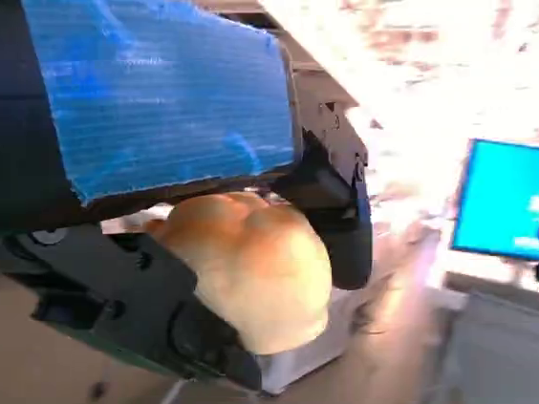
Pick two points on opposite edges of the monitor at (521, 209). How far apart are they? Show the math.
Physical size ≈ 33.9 cm
Endpoints: (515, 258), (531, 146)
Apparent size = √((531 − 515)² + (258 − 146)²) = 113 px
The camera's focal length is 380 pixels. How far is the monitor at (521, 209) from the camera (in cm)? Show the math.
Depth = focal length × physical size ÷ apparent size = 380 × 33.9 ÷ 113 = 114.0 cm
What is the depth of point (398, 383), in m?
2.025
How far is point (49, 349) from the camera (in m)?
1.769
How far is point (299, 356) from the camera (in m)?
1.812
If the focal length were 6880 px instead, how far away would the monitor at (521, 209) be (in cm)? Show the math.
Depth = focal length × physical size ÷ apparent size = 6880 × 33.9 ÷ 113 = 2064.0 cm
